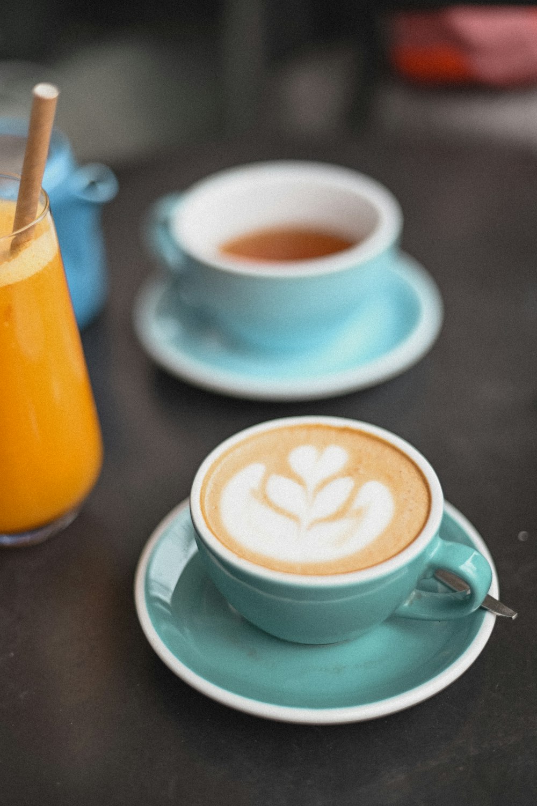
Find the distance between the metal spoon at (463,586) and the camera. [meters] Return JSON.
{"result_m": 0.574}

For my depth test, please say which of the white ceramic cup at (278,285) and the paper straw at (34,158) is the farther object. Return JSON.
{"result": "white ceramic cup"}

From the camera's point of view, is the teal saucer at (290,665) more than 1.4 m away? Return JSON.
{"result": false}

